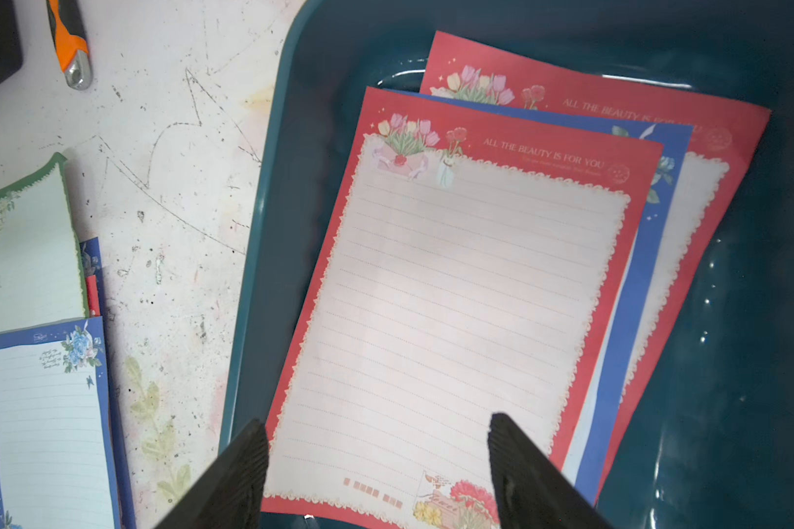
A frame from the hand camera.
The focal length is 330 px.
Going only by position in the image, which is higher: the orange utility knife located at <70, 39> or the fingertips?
The orange utility knife located at <70, 39>.

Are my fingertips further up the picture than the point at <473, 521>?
Yes.

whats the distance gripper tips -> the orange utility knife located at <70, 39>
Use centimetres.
41 centimetres.

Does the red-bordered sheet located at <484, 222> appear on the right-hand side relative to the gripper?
Yes.

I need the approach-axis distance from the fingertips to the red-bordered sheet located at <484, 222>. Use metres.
0.12 metres.

